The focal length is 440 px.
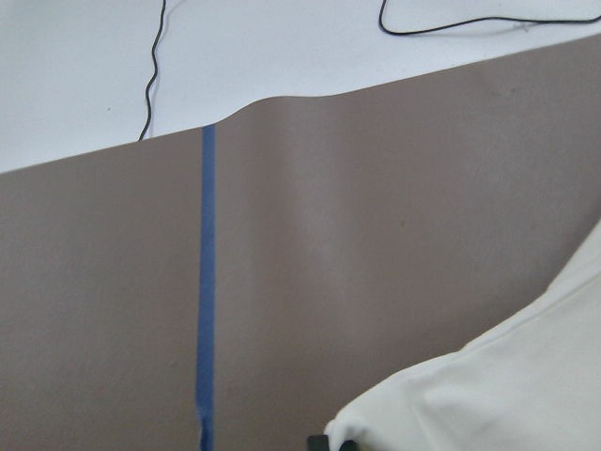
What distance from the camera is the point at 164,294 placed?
268 mm

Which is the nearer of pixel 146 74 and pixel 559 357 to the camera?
pixel 559 357

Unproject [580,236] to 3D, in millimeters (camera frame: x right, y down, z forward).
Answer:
(154, 5, 239)

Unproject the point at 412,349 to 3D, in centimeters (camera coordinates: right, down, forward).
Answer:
(5.7, 6.2, 22.4)

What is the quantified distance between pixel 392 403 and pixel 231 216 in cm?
15.5

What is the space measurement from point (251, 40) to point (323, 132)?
1.029 feet

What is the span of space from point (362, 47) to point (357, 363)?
40.9 cm

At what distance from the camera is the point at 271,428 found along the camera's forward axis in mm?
216

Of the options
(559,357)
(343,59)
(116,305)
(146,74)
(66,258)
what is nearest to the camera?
(559,357)

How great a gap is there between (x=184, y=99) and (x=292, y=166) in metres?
0.28

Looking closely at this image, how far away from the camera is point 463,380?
0.668ft

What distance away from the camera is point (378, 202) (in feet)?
0.90

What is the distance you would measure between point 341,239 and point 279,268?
0.136ft

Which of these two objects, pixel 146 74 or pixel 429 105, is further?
pixel 146 74

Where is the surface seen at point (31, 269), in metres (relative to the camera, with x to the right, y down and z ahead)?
(-0.184, 0.028, 0.297)

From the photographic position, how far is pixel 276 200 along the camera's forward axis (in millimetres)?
290

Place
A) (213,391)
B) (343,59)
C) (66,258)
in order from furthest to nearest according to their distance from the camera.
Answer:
(343,59) > (66,258) > (213,391)

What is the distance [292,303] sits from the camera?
0.25 metres

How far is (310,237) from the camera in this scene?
270mm

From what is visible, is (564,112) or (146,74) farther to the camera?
(146,74)

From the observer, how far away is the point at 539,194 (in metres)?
0.26

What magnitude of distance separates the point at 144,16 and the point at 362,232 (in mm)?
559

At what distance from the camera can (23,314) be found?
279mm
